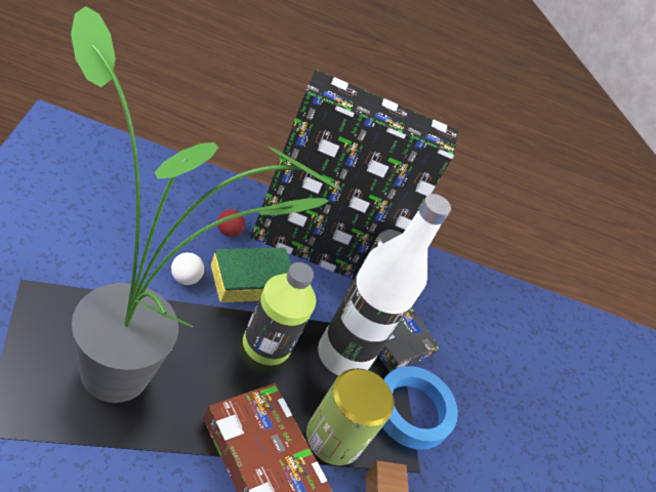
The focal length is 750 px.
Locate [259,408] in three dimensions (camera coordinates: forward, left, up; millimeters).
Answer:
(884, 80, -191)

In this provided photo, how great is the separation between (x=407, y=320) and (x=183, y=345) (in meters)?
0.315

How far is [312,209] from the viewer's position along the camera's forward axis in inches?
40.76

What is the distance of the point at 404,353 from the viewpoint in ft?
3.339

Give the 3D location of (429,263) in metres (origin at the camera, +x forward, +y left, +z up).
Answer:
(1.190, -0.162, -0.028)

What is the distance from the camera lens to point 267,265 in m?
1.031

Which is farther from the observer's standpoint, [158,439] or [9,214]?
[9,214]

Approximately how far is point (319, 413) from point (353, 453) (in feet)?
0.203

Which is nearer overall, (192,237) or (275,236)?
(192,237)

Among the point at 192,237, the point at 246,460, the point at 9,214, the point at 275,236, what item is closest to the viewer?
the point at 192,237

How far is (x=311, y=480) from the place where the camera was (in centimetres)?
84.6

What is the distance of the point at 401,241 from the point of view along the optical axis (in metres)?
0.847

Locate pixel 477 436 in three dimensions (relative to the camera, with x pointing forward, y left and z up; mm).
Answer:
(1004, -199, -254)

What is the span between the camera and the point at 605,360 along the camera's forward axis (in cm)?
117.7

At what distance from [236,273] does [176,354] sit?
0.138 meters

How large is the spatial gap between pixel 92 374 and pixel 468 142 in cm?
231.5

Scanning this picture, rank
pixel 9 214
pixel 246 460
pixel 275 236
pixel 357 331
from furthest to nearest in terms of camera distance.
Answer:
pixel 275 236 → pixel 9 214 → pixel 357 331 → pixel 246 460

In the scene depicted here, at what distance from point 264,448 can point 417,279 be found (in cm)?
26.0

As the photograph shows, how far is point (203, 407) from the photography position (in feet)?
2.950

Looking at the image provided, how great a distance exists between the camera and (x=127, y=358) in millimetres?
794

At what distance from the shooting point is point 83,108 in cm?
235.4

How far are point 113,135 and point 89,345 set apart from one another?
1.498ft

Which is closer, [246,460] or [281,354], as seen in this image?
[246,460]
